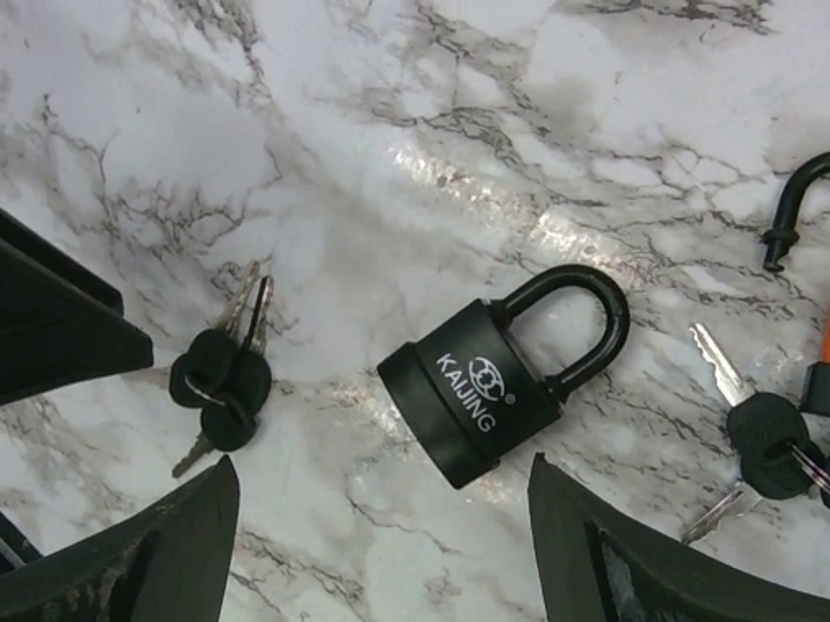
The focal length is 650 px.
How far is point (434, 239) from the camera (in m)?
0.260
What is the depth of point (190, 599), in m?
0.117
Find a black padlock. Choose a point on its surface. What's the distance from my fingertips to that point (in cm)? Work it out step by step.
Where the fingertips would meet: pixel (382, 481), depth ≈ 14.9 cm
Black padlock: pixel (464, 385), depth ≈ 23.0 cm
Forward = object depth - fingertip depth = 23.0 - 14.9 = 8.1 cm
Right of the fingertips ≈ 2.6 cm
Down from the fingertips ≈ -2.4 cm
Distance = √(forward² + right² + down²) = √(8.1² + 2.6² + (-2.4)²) = 8.8 cm
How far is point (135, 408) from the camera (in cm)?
32.7
